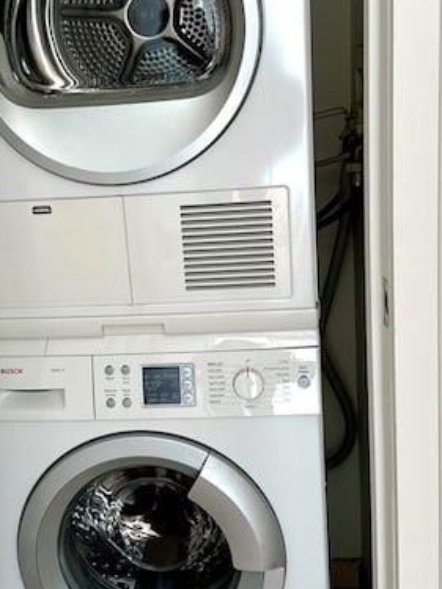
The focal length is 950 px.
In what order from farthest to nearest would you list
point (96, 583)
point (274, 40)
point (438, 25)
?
point (96, 583) → point (274, 40) → point (438, 25)

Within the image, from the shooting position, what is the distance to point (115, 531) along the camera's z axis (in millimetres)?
1786

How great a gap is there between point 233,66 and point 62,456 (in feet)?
2.32

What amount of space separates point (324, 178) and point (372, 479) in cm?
83

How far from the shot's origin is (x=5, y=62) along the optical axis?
152 cm

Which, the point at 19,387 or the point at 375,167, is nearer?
the point at 375,167

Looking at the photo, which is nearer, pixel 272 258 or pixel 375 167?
pixel 375 167

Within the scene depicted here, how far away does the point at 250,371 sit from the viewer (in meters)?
1.56

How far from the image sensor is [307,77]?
4.82 feet

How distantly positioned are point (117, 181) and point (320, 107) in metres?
0.75

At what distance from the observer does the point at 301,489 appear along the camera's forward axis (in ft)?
5.27

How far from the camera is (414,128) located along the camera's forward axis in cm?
125

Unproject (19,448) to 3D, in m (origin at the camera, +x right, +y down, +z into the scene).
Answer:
(-0.34, 0.26, 1.62)

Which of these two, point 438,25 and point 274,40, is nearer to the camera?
point 438,25

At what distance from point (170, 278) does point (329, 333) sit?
0.75 m

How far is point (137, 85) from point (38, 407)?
570 mm

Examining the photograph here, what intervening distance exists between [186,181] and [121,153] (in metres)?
0.11

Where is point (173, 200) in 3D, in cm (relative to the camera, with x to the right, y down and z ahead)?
(-8, -15, 151)

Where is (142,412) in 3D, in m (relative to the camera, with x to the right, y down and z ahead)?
(-0.13, 0.19, 1.58)

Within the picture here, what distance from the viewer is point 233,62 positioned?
4.81ft

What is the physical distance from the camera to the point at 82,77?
62.4 inches

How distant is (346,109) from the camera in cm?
207

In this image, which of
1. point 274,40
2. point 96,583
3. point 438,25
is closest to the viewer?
point 438,25
